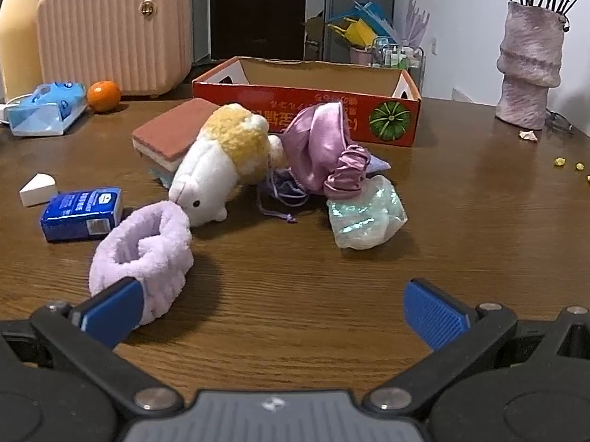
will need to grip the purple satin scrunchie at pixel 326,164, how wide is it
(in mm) 57 mm
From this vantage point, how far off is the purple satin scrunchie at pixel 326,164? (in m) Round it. 0.33 m
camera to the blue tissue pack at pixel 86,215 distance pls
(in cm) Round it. 33 cm
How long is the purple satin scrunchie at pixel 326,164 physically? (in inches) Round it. 3 in
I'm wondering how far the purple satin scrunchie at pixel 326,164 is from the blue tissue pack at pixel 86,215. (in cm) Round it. 22 cm
